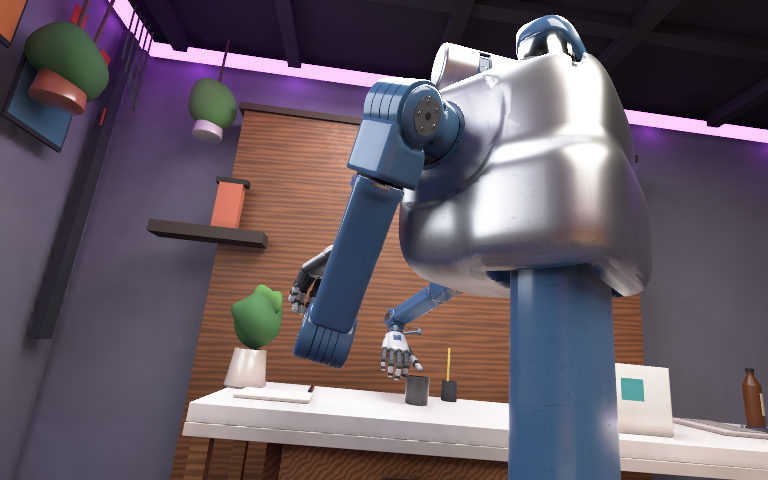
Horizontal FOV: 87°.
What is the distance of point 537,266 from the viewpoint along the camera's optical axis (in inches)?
24.05

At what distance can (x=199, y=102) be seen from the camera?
2.235 m

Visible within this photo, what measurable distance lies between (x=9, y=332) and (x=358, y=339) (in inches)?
62.34

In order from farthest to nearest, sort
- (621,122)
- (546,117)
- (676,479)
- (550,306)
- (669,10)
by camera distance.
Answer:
(676,479) > (669,10) > (621,122) > (546,117) > (550,306)

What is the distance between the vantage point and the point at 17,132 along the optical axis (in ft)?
5.774

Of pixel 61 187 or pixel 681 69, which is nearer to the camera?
pixel 61 187

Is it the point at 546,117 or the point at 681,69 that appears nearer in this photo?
the point at 546,117

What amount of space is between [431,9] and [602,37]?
0.967 meters

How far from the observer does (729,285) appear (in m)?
2.553

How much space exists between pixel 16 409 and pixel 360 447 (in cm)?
187.2

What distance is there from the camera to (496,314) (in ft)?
7.042

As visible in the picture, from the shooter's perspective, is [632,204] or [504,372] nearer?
[632,204]

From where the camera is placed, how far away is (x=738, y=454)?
1238 millimetres

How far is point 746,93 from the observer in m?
2.471

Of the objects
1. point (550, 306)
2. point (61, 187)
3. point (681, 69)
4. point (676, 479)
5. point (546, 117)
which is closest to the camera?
point (550, 306)

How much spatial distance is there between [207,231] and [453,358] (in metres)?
1.379

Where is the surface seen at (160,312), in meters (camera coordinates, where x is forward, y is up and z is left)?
(2.200, -0.393, 1.211)

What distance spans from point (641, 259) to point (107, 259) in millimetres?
2508

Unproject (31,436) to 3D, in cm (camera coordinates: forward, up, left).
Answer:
(200.4, -97.0, 174.0)

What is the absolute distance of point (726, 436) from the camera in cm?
149.1

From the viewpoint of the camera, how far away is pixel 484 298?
2.161 meters

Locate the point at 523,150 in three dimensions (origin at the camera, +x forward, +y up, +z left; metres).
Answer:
(0.637, 0.140, -0.219)

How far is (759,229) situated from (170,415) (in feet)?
12.275
